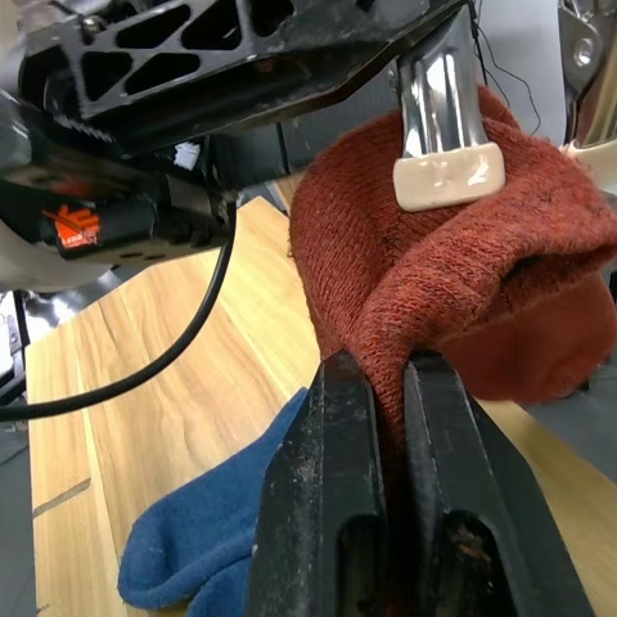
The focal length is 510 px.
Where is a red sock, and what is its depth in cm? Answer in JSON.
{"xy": [463, 277], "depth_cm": 8.4}
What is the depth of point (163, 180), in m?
0.107
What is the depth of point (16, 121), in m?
0.082
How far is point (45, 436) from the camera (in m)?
0.414
